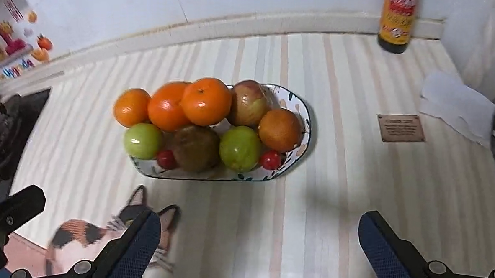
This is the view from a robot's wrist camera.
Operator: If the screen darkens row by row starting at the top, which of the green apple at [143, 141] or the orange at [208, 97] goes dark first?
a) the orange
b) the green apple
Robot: a
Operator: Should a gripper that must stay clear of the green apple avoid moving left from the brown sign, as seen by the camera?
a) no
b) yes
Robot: b
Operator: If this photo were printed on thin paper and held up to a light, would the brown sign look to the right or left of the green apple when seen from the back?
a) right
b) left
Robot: b
